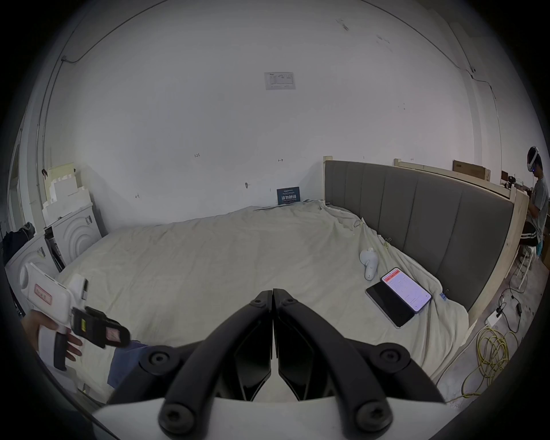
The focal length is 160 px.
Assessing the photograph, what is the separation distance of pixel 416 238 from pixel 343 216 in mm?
424

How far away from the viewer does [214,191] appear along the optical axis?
3.858 feet

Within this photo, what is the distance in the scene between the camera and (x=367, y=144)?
1.192 meters

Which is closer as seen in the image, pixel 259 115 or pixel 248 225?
pixel 248 225

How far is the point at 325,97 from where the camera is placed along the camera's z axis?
1.015 metres

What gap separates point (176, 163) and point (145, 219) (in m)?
0.597

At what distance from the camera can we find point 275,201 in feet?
4.175

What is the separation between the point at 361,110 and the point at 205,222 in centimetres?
155.2

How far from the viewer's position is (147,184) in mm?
1063

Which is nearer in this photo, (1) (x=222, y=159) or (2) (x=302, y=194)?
(1) (x=222, y=159)

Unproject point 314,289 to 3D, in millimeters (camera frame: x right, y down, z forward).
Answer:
(111, 197, 430)

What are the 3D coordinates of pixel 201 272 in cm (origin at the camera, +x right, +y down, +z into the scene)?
(-27.0, 19.2, 53.7)

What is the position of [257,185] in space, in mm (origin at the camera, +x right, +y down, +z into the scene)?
(-135, -263, 1212)

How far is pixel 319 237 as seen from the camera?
26.43 inches

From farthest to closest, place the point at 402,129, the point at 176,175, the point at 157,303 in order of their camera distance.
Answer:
the point at 402,129 > the point at 176,175 > the point at 157,303

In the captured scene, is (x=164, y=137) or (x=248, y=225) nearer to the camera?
(x=248, y=225)

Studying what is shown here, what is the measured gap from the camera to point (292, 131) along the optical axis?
3.603ft

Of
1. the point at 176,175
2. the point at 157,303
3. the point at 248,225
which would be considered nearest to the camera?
the point at 157,303

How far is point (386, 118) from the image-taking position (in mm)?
1107

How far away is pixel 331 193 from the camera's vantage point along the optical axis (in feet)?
3.425

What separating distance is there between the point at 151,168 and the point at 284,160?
1.076 metres

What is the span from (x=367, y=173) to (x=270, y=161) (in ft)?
2.386

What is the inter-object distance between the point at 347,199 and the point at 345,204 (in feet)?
0.116
